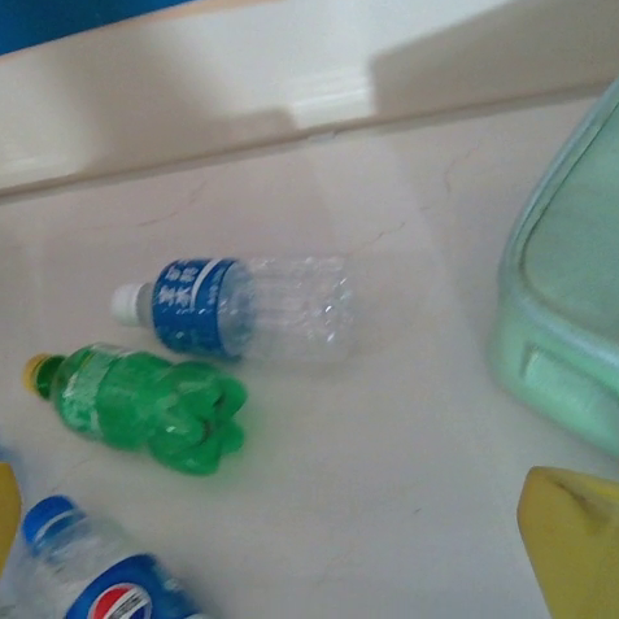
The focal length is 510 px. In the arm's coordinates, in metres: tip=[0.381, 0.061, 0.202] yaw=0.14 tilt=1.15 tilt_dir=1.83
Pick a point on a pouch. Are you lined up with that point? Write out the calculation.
Pouch: pixel (602, 282)
Going straight down, the gripper lands: below the picture
Gap right in the picture ≈ 0.117 m
Gap up in the picture ≈ 0.108 m
Picture right, in the arm's axes = (cos(yaw), sin(yaw)) = (cos(0.14), sin(0.14)) = (0.990, 0.140)
Picture up, in the arm's axes = (-sin(yaw), cos(yaw)) = (-0.140, 0.990)
Move = gap right * picture right + gap up * picture up = 0.117 * (0.990, 0.140) + 0.108 * (-0.140, 0.990) = (0.101, 0.123) m
Target = tip + move = (0.381, 0.061) + (0.101, 0.123) = (0.482, 0.184) m
Length of the move = sqrt(0.101^2 + 0.123^2) = 0.159 m
Lined up (within 0.02 m)? 0.159 >= 0.02, so no
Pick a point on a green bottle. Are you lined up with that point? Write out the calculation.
Green bottle: pixel (142, 405)
Going straight down, the gripper lands: below the picture
Gap right in the picture ≈ -0.105 m
Gap up in the picture ≈ 0.097 m
Picture right, in the arm's axes = (cos(yaw), sin(yaw)) = (cos(0.14), sin(0.14)) = (0.990, 0.140)
Picture up, in the arm's axes = (-sin(yaw), cos(yaw)) = (-0.140, 0.990)
Move = gap right * picture right + gap up * picture up = -0.105 * (0.990, 0.140) + 0.097 * (-0.140, 0.990) = (-0.118, 0.081) m
Target = tip + move = (0.381, 0.061) + (-0.118, 0.081) = (0.263, 0.142) m
Length of the move = sqrt((-0.118)^2 + 0.081^2) = 0.143 m
Lined up (within 0.02 m)? 0.143 >= 0.02, so no
